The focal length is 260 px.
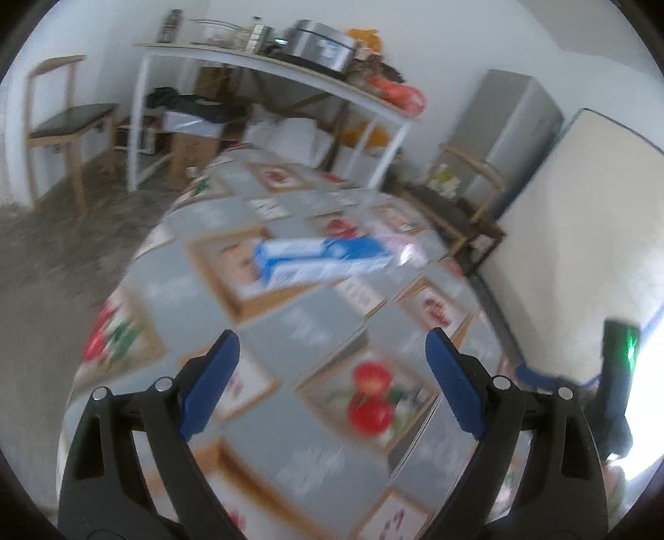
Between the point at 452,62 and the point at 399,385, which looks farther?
the point at 452,62

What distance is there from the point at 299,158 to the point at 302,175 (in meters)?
0.899

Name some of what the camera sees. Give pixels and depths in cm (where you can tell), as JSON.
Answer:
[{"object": "table", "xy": [299, 465], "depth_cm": 15.8}, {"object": "green light", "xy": [631, 347]}]

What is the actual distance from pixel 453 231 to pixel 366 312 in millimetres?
950

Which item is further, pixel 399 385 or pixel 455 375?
pixel 399 385

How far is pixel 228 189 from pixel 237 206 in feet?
0.173

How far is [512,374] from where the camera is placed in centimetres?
33.4

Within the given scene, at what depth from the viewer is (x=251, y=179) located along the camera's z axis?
0.466 meters

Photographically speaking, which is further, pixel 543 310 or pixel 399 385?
pixel 543 310

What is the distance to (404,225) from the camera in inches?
23.69

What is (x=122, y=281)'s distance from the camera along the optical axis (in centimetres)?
20.4

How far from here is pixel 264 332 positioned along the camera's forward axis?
0.244m

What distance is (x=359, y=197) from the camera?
2.036 ft

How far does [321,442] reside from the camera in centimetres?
18.1

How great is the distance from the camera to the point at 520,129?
4.447 feet

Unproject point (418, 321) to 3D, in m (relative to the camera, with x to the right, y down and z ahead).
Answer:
(0.127, 0.085, 0.357)

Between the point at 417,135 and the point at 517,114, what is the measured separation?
3.207ft

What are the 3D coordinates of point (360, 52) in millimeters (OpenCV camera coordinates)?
(127, -1011, 904)
